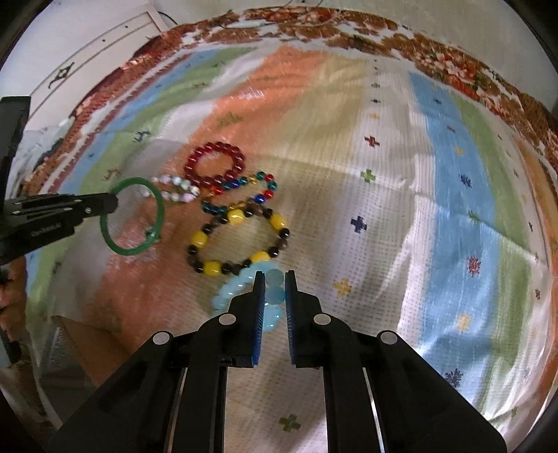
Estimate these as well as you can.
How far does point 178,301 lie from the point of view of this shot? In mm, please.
163 mm.
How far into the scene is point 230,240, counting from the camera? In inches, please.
7.3 in.
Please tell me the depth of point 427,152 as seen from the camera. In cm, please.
21.1 cm.
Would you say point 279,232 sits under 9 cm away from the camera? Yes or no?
No.
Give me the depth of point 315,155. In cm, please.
21.9 cm.
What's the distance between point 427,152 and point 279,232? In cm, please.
21.5 cm.
